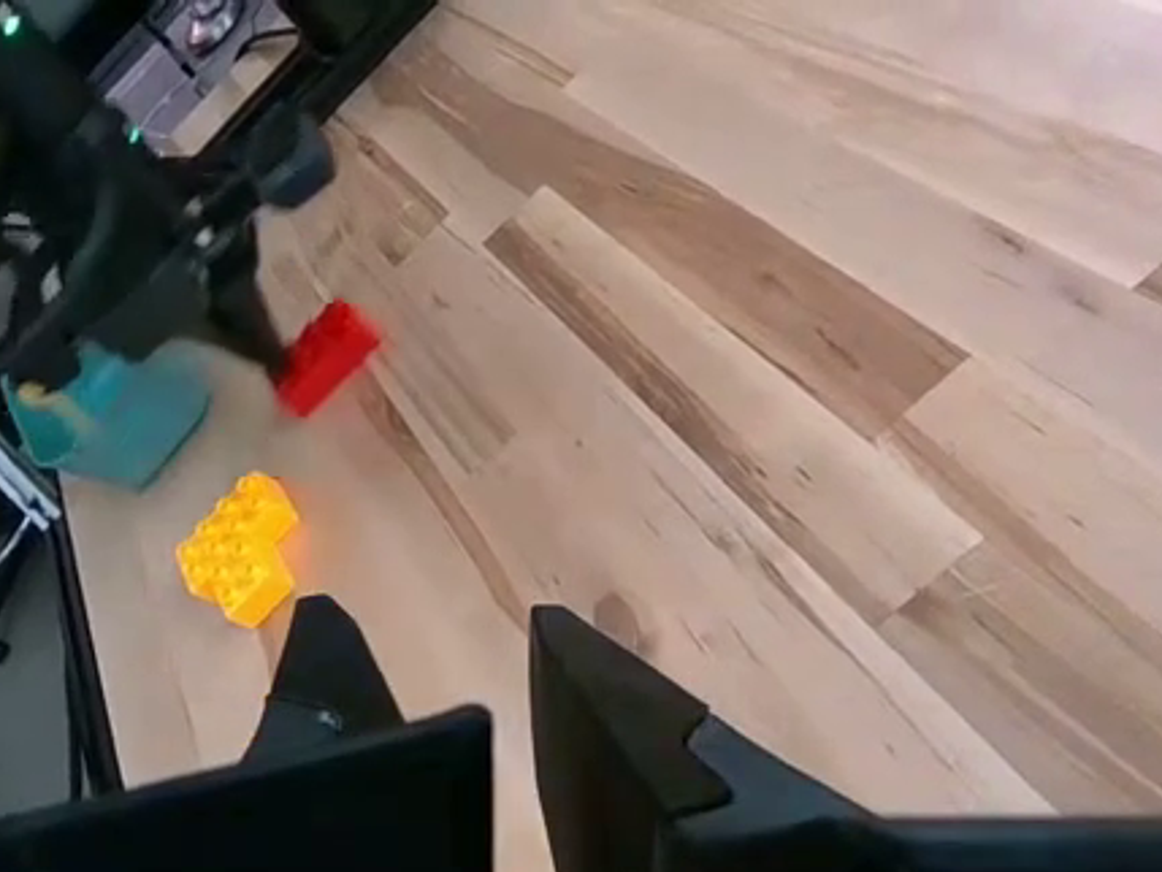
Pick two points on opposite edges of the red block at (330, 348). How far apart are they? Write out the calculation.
Physical span ≈ 6.3 cm
Opposite edges: (278, 400), (361, 318)
Span in pixels = √((361 - 278)² + (400 - 318)²) = 117 px
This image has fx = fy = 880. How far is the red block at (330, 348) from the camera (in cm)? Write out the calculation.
Distance = focal length · physical span / span in pixels = 880 · 6.3 / 117 = 47.4 cm
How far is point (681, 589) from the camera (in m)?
0.319
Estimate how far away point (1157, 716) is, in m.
0.229
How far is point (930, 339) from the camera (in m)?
0.306
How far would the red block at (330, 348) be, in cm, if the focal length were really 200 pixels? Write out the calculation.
Distance = focal length · physical span / span in pixels = 200 · 6.3 / 117 = 10.8 cm
